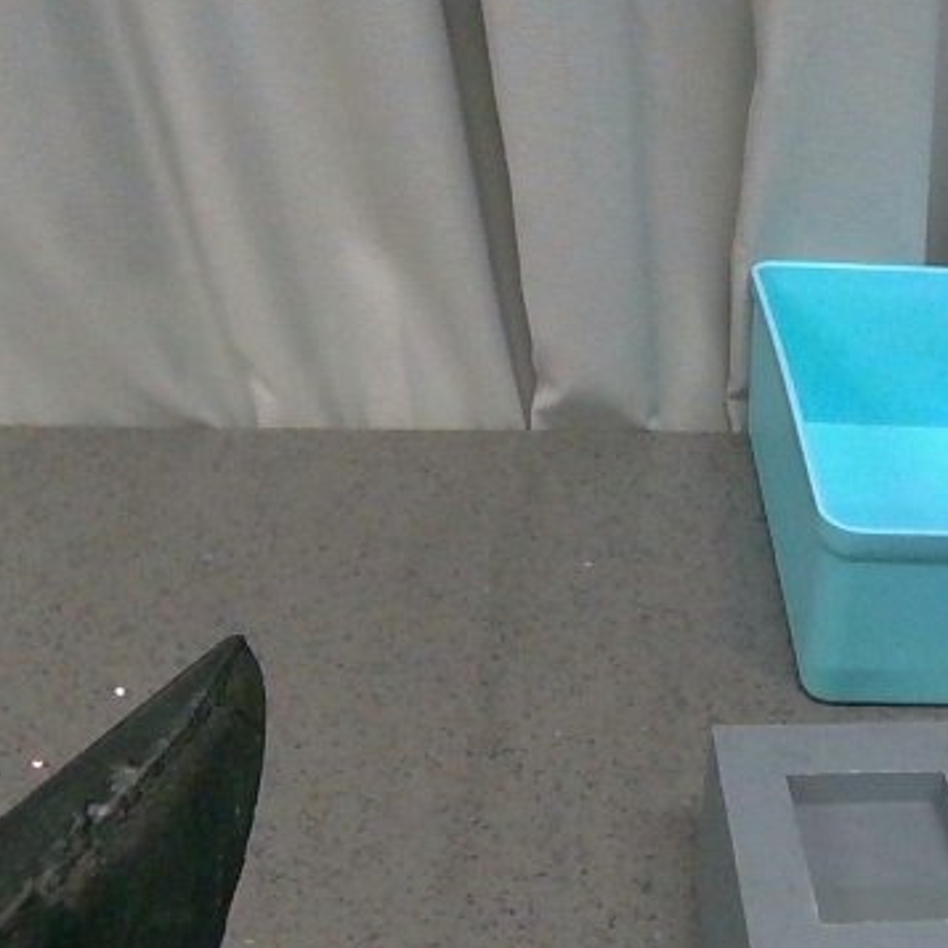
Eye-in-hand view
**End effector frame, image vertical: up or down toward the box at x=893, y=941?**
down

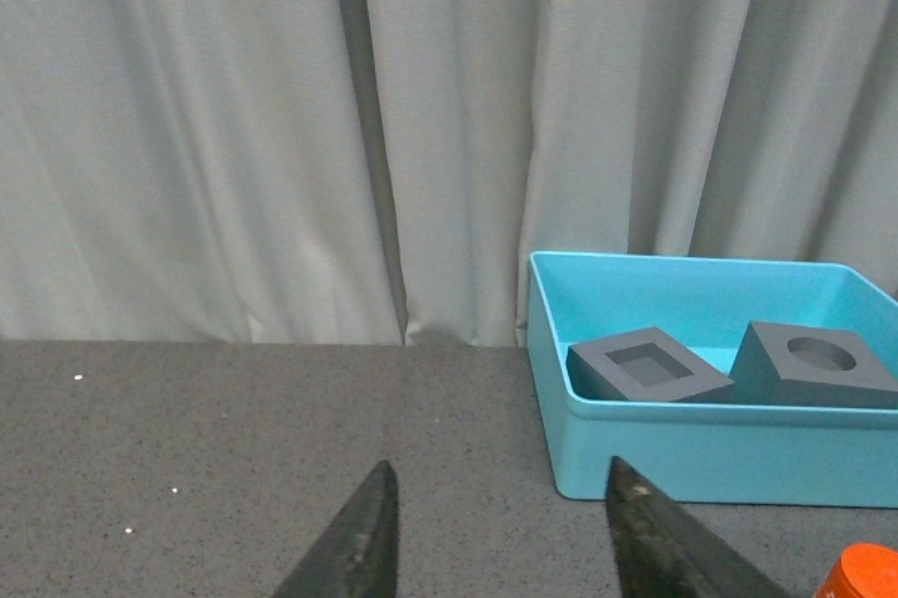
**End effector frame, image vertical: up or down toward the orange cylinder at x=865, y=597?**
down

